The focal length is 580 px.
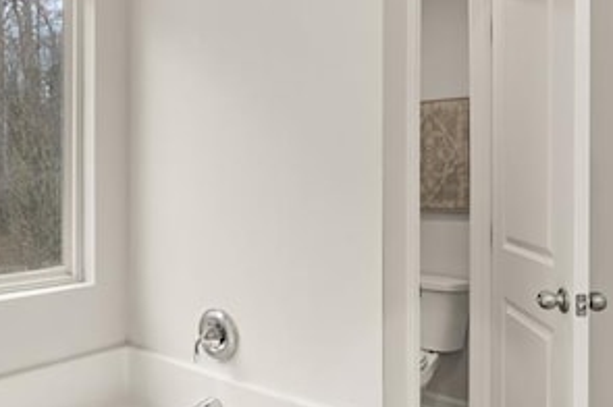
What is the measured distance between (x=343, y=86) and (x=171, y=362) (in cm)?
104

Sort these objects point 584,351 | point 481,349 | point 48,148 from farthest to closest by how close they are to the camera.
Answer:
point 481,349
point 48,148
point 584,351

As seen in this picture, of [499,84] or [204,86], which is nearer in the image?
[204,86]

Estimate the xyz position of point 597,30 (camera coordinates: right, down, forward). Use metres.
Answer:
(1.02, -0.62, 2.20)

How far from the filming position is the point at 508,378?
2071 mm

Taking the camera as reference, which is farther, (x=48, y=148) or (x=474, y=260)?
(x=474, y=260)

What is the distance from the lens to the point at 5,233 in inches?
69.4

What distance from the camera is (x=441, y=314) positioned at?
293 centimetres

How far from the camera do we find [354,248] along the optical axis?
59.1 inches

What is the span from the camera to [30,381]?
169 centimetres

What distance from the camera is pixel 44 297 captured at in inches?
69.1

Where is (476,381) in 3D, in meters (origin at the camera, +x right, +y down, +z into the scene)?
(0.61, 0.66, 2.26)

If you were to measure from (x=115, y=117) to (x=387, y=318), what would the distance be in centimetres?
115

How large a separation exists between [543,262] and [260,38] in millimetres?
1019

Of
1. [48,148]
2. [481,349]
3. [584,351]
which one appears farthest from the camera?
[481,349]

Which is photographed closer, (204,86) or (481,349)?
(204,86)

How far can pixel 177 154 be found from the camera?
1856 mm

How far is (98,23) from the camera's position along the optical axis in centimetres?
191

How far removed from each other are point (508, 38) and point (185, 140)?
1132 mm

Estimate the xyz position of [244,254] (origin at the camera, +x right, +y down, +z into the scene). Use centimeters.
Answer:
(-19, 15, 171)

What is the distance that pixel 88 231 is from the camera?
1.93m

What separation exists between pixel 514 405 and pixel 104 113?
168 cm

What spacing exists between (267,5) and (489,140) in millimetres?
1027
